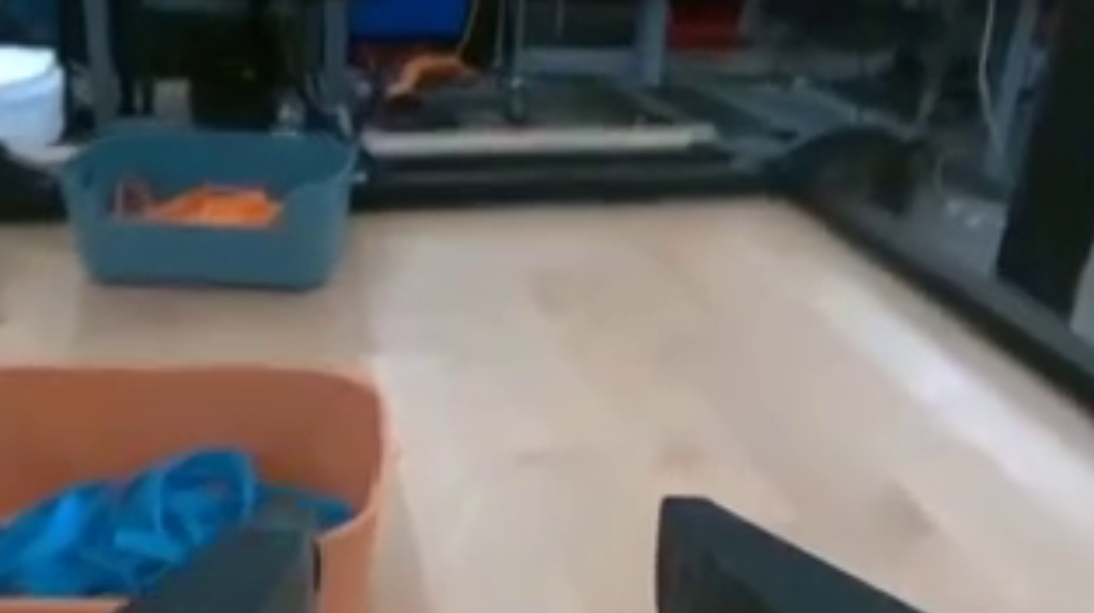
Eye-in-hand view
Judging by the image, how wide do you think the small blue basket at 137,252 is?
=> 148mm
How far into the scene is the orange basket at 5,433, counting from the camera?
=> 384mm
